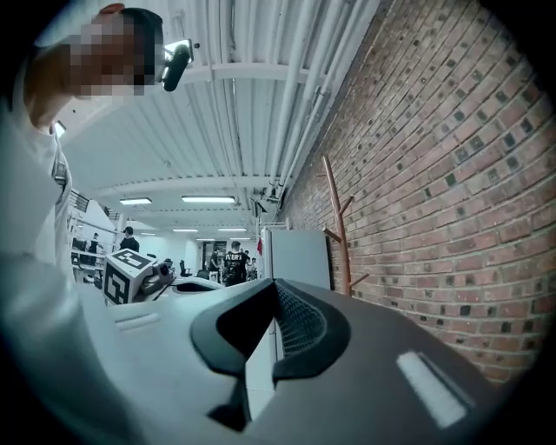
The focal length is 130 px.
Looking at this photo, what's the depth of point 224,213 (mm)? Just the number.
4215
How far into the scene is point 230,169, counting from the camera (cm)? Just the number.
242.2
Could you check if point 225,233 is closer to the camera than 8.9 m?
yes
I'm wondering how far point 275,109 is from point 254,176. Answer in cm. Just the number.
150.9
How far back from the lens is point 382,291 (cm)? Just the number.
55.5
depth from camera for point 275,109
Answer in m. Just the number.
1.365
